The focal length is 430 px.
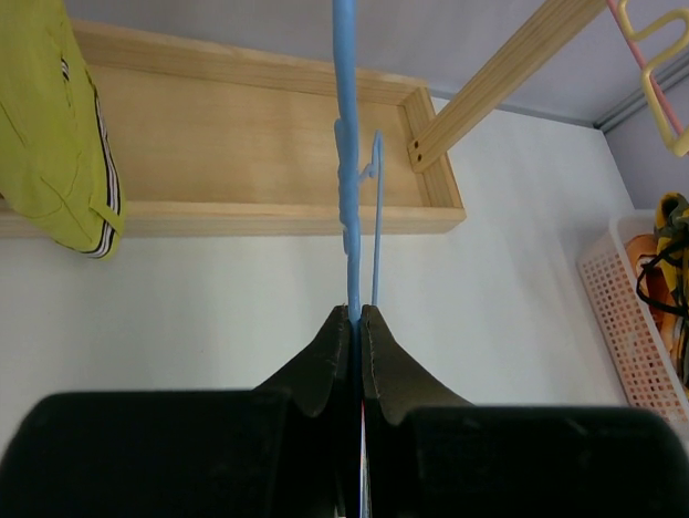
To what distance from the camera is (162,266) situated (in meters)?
0.46

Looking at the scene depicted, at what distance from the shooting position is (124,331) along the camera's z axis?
0.42 metres

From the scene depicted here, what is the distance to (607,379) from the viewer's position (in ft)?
2.10

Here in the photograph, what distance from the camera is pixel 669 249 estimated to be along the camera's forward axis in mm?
526

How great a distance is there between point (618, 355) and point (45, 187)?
740 mm

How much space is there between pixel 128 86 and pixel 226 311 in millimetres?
297

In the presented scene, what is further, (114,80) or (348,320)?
(114,80)

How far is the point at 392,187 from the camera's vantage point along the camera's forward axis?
0.62 m

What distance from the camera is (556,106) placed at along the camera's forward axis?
869 millimetres

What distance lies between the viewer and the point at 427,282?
0.58 meters

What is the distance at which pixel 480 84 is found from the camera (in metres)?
0.51

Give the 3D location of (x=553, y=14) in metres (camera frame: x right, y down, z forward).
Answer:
(0.203, -0.237, 0.412)

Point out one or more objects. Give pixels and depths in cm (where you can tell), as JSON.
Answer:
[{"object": "basket", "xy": [624, 317], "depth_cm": 62.0}, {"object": "hanger", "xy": [345, 162]}]

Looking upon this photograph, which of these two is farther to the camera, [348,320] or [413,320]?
[413,320]

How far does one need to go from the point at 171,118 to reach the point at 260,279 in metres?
0.22

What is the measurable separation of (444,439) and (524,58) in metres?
0.51

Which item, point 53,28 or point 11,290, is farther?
point 11,290

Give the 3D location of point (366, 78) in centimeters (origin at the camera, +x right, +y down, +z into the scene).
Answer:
(3.2, -26.0, 62.1)
